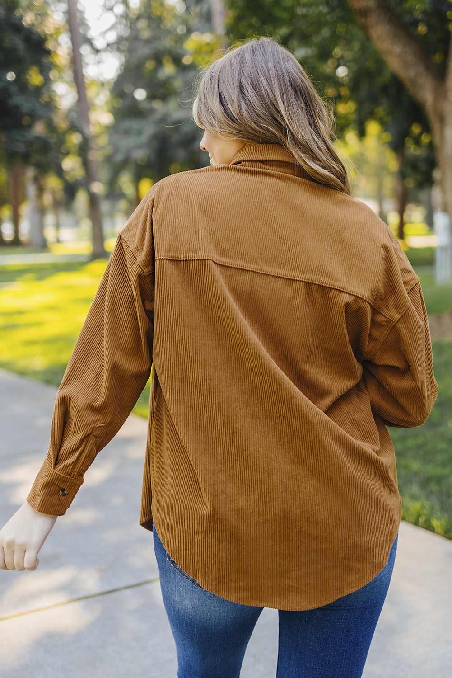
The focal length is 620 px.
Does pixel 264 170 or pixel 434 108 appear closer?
pixel 264 170

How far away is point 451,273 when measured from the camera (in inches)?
580

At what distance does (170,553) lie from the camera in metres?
1.18

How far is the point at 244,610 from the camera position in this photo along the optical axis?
4.03ft

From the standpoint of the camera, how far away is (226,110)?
1.18 metres

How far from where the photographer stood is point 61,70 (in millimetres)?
17547

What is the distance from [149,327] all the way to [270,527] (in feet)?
1.41

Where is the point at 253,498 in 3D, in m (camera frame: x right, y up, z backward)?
(0.05, -0.28, -1.11)

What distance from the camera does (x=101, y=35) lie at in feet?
87.4

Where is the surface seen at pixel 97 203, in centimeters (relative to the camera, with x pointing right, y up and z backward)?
(-509, 535, -2470)

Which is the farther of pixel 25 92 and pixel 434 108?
pixel 25 92

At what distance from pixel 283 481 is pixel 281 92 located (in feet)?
2.35

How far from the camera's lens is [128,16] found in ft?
82.5

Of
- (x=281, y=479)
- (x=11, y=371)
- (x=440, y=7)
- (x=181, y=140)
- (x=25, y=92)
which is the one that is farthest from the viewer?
(x=181, y=140)

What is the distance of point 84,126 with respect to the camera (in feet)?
68.7

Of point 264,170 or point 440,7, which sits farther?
point 440,7

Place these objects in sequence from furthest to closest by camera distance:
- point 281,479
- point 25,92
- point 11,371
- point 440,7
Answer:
point 25,92 > point 440,7 > point 11,371 > point 281,479

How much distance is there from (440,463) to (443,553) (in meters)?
1.21

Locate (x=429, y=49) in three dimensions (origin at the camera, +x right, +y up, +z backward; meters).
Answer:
(3.22, 4.57, -9.87)

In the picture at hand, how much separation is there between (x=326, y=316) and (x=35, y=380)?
616 centimetres

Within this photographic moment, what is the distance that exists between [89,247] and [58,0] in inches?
812

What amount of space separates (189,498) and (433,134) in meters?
8.19

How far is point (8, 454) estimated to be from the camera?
14.6ft
